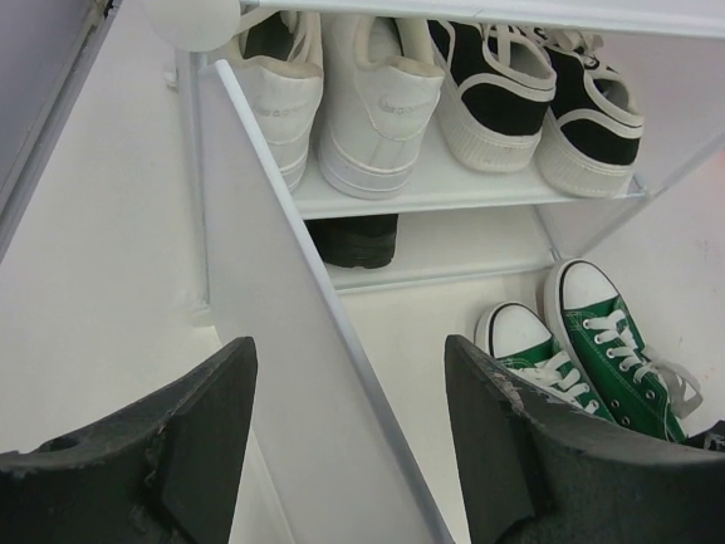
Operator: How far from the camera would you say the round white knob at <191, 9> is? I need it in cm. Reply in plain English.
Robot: The camera sees the round white knob at <191, 9> at a depth of 17.4cm.
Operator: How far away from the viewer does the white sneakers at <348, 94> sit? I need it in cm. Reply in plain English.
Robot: The camera sees the white sneakers at <348, 94> at a depth of 31.6cm.
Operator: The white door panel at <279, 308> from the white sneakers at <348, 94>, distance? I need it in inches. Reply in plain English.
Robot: From the white door panel at <279, 308> to the white sneakers at <348, 94> it is 7.0in.
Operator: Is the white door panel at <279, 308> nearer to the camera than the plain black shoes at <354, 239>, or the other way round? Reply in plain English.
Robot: Weighing the plain black shoes at <354, 239> against the white door panel at <279, 308> for camera distance, the nearer is the white door panel.
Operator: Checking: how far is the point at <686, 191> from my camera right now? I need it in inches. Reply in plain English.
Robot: The point at <686, 191> sits 28.3in from the camera.
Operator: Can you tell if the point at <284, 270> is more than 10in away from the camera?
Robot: No
